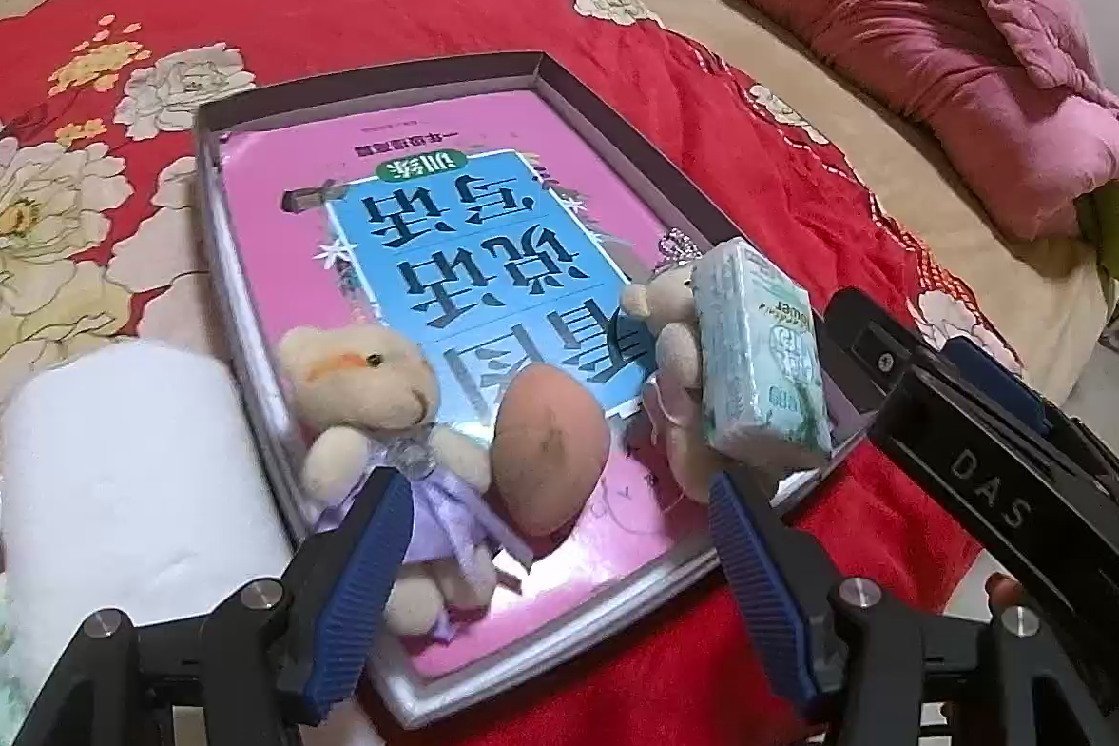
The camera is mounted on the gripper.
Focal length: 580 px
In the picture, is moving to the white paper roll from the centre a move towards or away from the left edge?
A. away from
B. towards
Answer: B
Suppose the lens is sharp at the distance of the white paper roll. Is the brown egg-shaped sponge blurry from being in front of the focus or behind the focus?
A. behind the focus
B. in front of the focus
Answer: A
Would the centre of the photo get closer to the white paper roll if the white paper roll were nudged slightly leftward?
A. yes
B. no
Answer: B
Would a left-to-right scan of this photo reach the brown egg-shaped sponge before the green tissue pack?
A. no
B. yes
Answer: B
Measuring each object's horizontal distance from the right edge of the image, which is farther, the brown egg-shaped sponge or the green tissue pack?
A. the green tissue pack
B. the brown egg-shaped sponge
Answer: B
